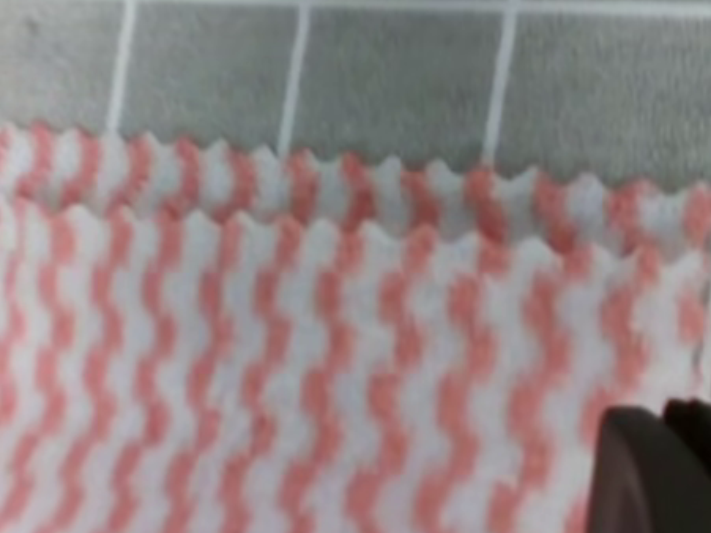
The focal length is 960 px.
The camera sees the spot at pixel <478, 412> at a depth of 20.3 centimetres.
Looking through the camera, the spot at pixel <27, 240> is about 24.3 centimetres away.
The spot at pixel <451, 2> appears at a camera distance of 21.4 centimetres.
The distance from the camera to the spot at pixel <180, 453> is 22.4 centimetres.
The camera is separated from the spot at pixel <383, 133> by 21.6 centimetres.
